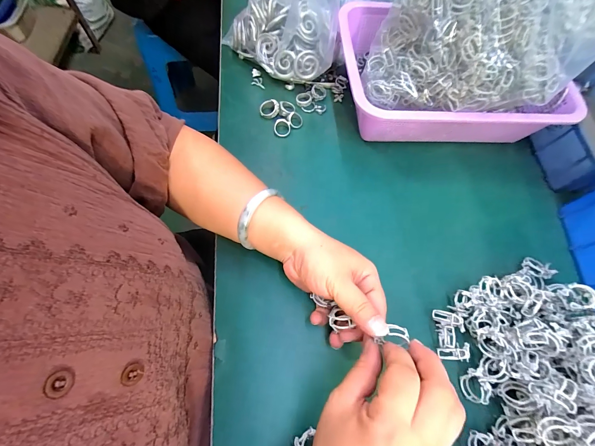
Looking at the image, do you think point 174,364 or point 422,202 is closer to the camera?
point 174,364

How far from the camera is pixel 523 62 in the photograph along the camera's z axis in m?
0.288

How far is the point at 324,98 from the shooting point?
41.5 cm

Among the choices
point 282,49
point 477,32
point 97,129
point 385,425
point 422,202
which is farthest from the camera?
point 282,49

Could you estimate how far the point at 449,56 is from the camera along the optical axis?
11.76 inches

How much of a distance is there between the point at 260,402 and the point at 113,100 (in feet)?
0.983

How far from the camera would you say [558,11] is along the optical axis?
1.750 feet

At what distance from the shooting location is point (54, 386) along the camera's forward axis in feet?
0.459

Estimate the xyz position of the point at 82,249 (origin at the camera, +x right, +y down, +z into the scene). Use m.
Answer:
(-0.128, 0.016, 0.161)

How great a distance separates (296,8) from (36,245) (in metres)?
0.395

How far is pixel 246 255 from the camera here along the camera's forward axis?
301mm

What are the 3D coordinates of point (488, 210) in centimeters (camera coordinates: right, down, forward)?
(25.2, -1.6, 35.7)

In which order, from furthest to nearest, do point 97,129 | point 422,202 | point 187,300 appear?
point 422,202
point 187,300
point 97,129

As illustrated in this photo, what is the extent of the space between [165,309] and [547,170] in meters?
0.514

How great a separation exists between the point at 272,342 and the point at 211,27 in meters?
0.743

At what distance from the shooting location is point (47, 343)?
141 millimetres

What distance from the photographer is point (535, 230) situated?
0.354m

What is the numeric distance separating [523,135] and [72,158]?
0.515m

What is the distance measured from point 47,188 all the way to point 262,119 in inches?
11.27

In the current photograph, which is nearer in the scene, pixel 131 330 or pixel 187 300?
pixel 131 330

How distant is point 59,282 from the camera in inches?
5.89

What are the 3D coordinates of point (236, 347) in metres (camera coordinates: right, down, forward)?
(-0.061, 0.125, 0.272)

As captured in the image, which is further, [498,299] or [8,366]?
[498,299]
